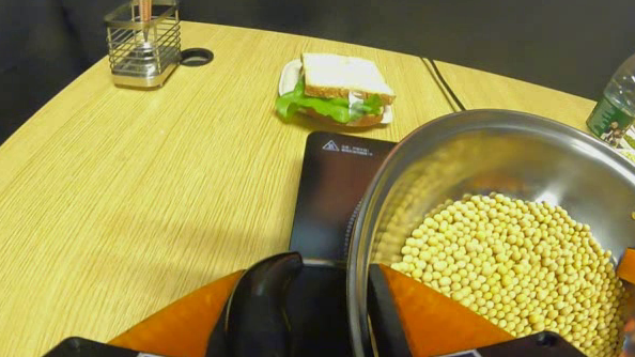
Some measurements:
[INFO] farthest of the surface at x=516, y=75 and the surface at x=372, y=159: the surface at x=516, y=75
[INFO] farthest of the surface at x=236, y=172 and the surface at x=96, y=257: the surface at x=236, y=172
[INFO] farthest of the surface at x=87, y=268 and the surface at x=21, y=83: the surface at x=21, y=83
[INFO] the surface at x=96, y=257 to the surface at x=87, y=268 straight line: 14 mm
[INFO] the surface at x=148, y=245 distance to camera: 239 mm
